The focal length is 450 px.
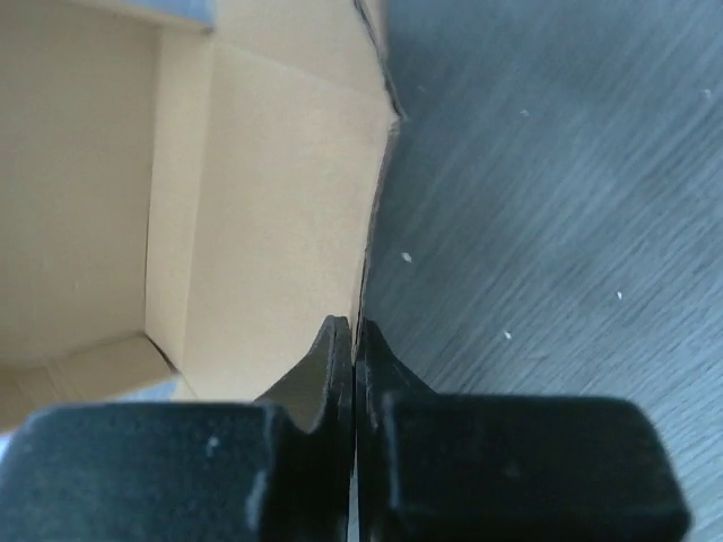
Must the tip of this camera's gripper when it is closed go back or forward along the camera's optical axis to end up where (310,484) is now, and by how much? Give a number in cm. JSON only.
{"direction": "back", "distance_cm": 9.7}

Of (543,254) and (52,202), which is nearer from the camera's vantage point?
(543,254)

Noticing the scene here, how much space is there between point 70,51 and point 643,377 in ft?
1.091

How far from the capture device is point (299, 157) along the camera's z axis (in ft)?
0.765

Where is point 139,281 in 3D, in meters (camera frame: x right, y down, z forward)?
(-0.174, 0.007, 0.344)

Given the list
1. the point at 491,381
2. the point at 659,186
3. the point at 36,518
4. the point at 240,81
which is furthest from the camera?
the point at 240,81

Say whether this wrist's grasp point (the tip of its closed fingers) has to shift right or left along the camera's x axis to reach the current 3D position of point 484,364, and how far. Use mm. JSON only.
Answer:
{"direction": "right", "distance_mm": 61}

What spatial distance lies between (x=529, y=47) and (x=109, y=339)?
0.350 metres

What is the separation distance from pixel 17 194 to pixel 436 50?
258 mm

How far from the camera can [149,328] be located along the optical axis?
0.363m

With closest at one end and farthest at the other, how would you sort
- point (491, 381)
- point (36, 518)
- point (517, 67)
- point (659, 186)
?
point (36, 518) → point (659, 186) → point (517, 67) → point (491, 381)

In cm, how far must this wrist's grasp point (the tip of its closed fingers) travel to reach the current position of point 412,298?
8.4

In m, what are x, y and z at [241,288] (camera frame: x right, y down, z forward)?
(-0.077, 0.010, 0.280)

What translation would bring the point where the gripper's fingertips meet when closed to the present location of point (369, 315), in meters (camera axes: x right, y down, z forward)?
(0.007, 0.005, 0.093)

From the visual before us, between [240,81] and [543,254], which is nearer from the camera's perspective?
[543,254]

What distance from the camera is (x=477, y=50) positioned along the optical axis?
192 mm

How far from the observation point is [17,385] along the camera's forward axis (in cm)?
31.6

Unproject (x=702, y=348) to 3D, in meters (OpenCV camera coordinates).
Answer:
(0.124, 0.027, 0.161)

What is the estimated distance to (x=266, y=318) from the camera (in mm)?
271

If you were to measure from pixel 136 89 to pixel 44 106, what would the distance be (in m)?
0.052

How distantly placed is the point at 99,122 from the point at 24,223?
0.078m

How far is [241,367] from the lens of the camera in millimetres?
295

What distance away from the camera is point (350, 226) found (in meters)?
0.226

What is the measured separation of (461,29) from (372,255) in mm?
113

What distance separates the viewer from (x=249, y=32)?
0.235m

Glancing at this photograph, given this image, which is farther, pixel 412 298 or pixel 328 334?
pixel 412 298

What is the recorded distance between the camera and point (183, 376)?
1.134 feet
